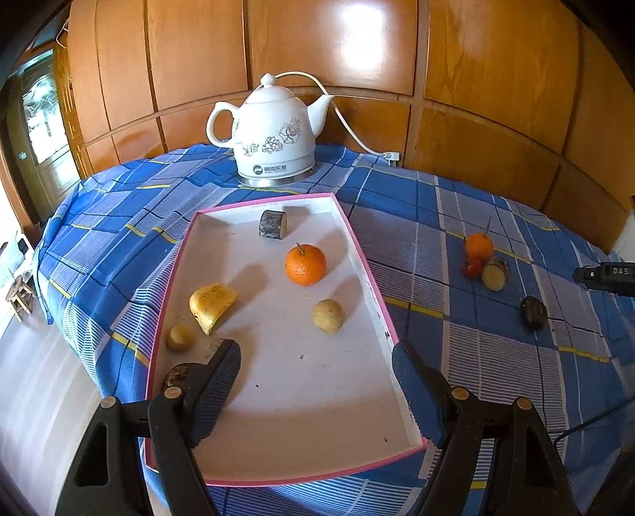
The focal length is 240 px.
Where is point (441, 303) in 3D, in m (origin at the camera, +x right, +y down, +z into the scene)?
(0.131, 0.028, 0.229)

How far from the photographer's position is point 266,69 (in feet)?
1.341

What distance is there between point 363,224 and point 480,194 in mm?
310

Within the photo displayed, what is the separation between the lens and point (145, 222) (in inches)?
13.03

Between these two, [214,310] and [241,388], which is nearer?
[241,388]

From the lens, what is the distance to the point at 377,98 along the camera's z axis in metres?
0.405

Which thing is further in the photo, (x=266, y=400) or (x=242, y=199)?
(x=242, y=199)

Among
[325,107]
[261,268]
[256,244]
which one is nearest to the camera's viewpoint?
[261,268]

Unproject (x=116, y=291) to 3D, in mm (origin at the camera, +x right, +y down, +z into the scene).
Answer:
(-240, 17, 222)

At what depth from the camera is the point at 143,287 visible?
23.5 centimetres

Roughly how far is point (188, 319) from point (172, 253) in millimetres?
117

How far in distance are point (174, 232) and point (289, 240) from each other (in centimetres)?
17.9

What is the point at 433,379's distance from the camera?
3.11 inches

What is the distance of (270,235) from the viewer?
28.1 cm

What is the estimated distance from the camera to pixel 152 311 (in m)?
0.200

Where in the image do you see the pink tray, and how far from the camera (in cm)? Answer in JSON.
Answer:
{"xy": [362, 266], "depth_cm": 22.2}

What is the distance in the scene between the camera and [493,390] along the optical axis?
0.158m
